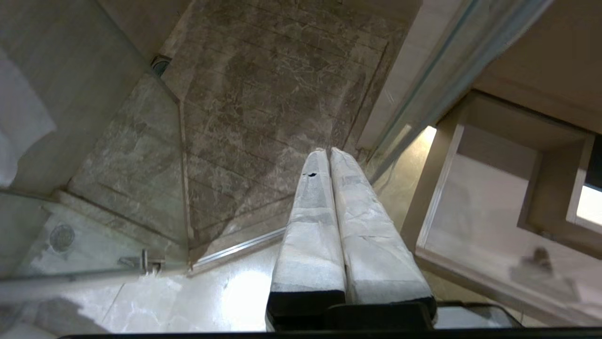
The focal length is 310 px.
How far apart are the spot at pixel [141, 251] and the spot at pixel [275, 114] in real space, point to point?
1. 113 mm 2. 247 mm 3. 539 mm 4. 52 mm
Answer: 3. 539 mm
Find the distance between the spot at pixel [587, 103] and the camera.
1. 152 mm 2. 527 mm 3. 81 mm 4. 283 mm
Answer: 2. 527 mm
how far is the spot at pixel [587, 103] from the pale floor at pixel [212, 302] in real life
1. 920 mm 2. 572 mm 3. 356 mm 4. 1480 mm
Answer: 1. 920 mm
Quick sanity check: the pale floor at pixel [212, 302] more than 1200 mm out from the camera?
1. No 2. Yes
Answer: 1. No
